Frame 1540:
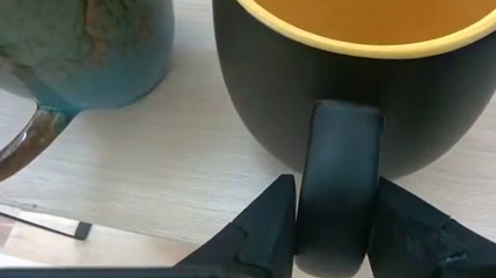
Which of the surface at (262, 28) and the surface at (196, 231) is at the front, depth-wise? The surface at (262, 28).
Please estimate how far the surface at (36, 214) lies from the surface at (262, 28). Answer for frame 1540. 0.347 metres.
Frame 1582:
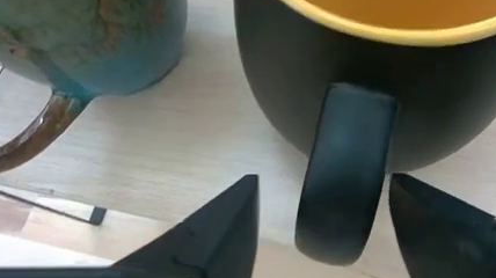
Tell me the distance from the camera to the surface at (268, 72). 0.113 metres.
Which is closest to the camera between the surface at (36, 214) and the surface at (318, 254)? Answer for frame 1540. The surface at (318, 254).
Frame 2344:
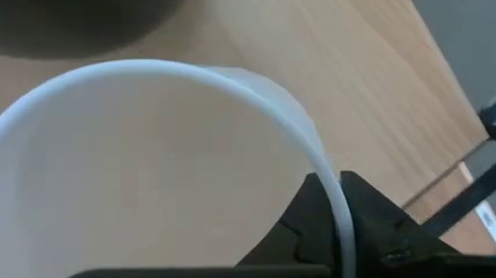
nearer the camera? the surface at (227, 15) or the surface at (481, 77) The surface at (227, 15).
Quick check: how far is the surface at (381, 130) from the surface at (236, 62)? 0.084 metres.
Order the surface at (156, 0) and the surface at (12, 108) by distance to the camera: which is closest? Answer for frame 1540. The surface at (156, 0).
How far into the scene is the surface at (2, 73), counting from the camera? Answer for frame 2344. 0.172 metres.
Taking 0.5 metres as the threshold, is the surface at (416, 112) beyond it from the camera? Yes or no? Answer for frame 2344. No.
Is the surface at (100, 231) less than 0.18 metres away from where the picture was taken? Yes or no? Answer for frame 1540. No.
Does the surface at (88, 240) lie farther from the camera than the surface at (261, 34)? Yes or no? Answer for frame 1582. Yes.
